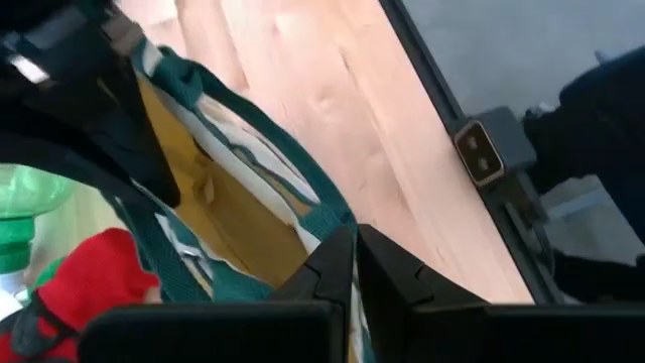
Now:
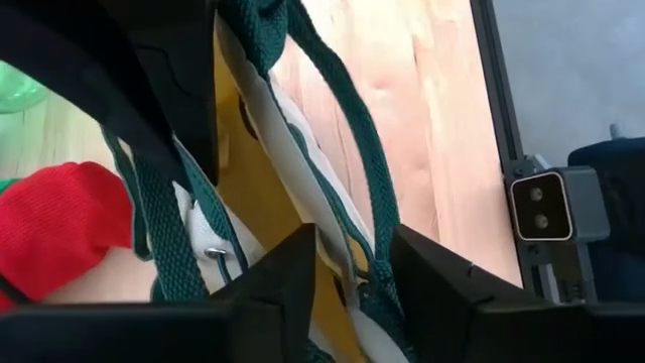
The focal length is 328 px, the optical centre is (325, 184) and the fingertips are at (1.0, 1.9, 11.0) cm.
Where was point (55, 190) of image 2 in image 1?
[92, 254]
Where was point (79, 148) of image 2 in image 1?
[102, 222]
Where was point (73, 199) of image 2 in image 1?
[105, 257]
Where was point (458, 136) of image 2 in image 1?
[400, 116]
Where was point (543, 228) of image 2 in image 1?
[486, 169]
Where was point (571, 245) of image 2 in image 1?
[511, 175]
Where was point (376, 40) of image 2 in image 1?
[308, 60]
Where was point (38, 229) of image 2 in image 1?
[86, 286]
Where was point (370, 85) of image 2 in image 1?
[315, 98]
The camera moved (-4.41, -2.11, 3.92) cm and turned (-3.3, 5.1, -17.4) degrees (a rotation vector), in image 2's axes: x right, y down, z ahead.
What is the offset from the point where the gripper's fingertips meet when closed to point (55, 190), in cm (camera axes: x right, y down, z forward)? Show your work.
Match in image 1: (92, 254)
Lens distortion: small
Corrected for the turn = (92, 254) rotated by (3.3, -5.1, 17.4) degrees = (38, 157)
Shift in y = 157 - 190 = -33 px
Pixels from centre = 157 - 184 = -27 px
Depth = (focal length · move down - pixels from centre · move ahead) / shift = (328 · (-2.11) - (-27) · 3.92) / (-33) = (-692.08 - (-105.84)) / (-33) = -586.24 / (-33) = 17.8 cm
Right of the camera ≈ -14.9 cm
Down from the camera ≈ 0.3 cm
From the fingertips = (right, down, depth) - fingertips = (-14.9, 0.3, 17.8) - (1.0, 1.9, 11.0) = (-15.9, -1.6, 6.8) cm
Would closing now pinch that exact spot? no
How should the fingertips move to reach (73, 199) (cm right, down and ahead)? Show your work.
Match in image 1: (105, 257)
Lens distortion: small
Corrected for the turn = (105, 257) rotated by (3.3, -5.1, 17.4) degrees = (52, 164)
Shift in y = 164 - 199 = -35 px
Pixels from centre = 164 - 184 = -20 px
Depth = (focal length · move down - pixels from centre · move ahead) / shift = (328 · (-2.11) - (-20) · 3.92) / (-35) = (-692.08 - (-78.4)) / (-35) = -613.68 / (-35) = 17.5 cm
Right of the camera ≈ -13.7 cm
Down from the camera ≈ 0.8 cm
From the fingertips = (right, down, depth) - fingertips = (-13.7, 0.8, 17.5) - (1.0, 1.9, 11.0) = (-14.7, -1.1, 6.5) cm
Would closing now pinch that exact spot? no
